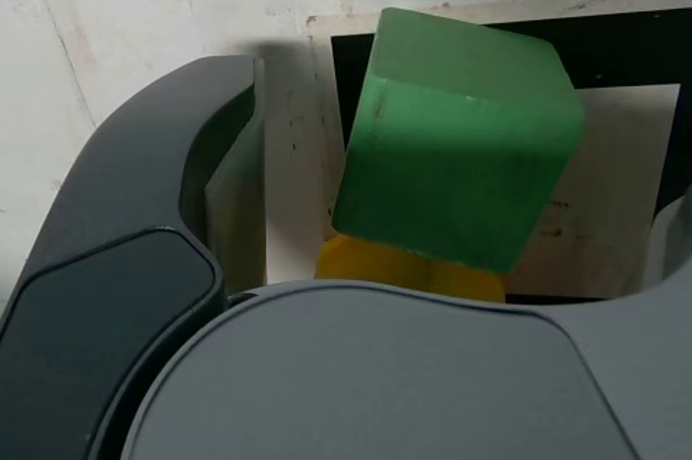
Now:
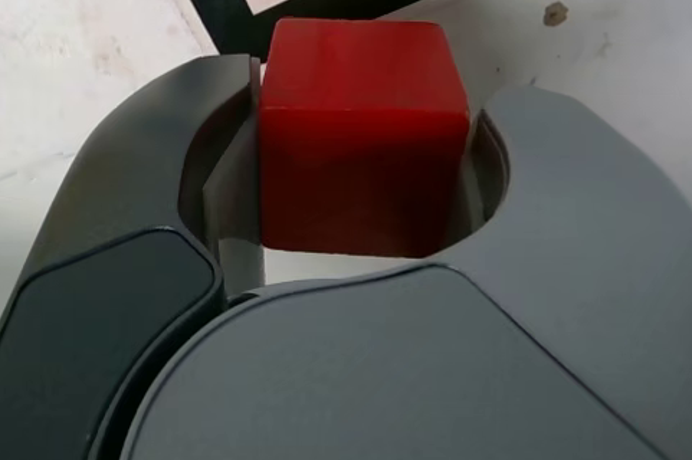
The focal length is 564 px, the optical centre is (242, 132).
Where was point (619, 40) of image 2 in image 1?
out of view
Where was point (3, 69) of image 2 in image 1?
hidden
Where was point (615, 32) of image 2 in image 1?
out of view
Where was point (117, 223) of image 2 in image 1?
on the gripper
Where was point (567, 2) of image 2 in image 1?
out of view
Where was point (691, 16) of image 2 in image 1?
out of view
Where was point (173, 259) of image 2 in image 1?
on the gripper
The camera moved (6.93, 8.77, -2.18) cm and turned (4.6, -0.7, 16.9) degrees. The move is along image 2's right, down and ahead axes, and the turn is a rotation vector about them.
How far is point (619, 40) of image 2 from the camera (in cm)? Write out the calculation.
Same point in image 1: out of view, so can't triangulate
Depth by eye ≈ 18.6 cm
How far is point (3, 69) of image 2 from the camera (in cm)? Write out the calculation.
Same point in image 1: hidden, so can't triangulate
Depth by eye ≈ 22.1 cm
